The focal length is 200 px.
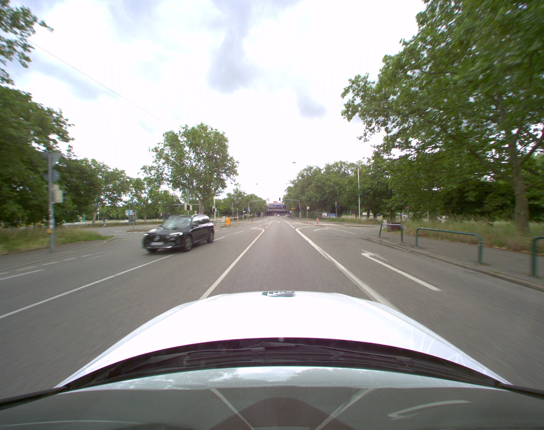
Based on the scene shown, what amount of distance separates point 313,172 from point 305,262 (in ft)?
186

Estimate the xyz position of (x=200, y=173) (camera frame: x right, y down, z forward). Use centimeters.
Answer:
(-1092, -576, 2941)

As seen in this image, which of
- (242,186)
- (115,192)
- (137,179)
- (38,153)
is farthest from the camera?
(242,186)

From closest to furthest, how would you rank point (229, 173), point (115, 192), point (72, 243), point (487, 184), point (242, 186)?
point (72, 243) → point (487, 184) → point (229, 173) → point (115, 192) → point (242, 186)

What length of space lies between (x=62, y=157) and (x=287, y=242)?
11594mm

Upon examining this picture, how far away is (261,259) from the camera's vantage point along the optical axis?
276 inches

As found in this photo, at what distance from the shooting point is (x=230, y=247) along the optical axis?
980 centimetres

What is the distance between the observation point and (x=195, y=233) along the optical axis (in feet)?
32.1

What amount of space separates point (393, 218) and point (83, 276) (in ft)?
145

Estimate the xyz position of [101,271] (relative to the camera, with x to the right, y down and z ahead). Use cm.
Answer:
(-522, 170, 610)

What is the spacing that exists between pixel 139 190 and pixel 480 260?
64510 mm

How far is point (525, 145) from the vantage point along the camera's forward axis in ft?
55.5

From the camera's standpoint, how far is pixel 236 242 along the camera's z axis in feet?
38.8

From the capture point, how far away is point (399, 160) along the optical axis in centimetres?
1454

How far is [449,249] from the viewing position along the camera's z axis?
26.3ft

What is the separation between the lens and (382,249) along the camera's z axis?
864 centimetres

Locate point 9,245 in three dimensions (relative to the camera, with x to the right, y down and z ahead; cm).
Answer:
(-1230, 144, 939)

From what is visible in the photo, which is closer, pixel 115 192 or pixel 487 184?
pixel 487 184

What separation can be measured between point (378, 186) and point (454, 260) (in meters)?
35.3

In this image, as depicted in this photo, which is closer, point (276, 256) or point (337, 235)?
point (276, 256)

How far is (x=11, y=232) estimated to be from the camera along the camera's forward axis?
11328 millimetres

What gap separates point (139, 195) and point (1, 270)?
55307 millimetres
